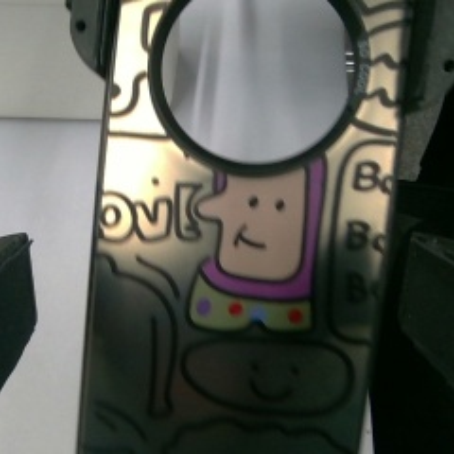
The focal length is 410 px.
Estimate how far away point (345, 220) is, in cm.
10.5
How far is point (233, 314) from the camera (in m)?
0.11
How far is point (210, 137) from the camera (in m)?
0.26
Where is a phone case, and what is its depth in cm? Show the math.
Pixel: (239, 250)
Endpoints: (97, 215), (384, 237)
Span in the image = √((384 − 97)² + (237 − 215)²) = 288 px
Actual span ≈ 7.5 cm
Depth = focal length × actual span ÷ span in the image = 410 × 7.5 ÷ 288 = 10.7 cm
